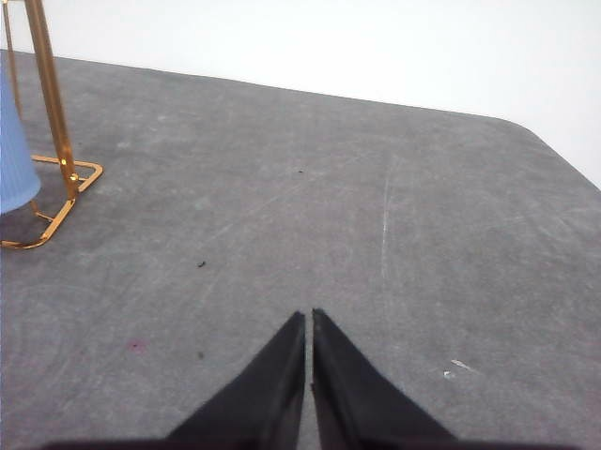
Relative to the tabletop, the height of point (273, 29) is 85 millimeters.
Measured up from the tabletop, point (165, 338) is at 0 millimeters.
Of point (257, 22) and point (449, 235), point (449, 235) is lower.
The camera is 205 millimeters above the tabletop.
